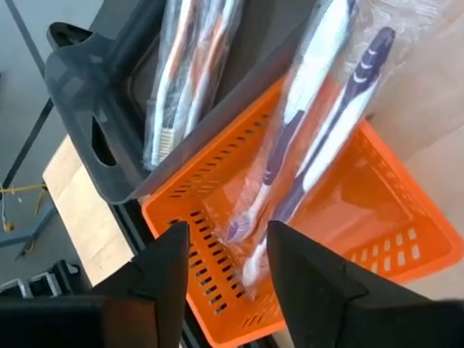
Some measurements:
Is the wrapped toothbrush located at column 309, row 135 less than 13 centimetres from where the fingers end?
yes
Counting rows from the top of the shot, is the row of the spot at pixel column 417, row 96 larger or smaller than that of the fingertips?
smaller
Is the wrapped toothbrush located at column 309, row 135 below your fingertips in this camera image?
no
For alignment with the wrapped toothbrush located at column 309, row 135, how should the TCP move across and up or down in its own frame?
1.8 inches right / 0.9 inches up
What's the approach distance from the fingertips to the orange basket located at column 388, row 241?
2.2 inches
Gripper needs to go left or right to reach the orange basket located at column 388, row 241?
right
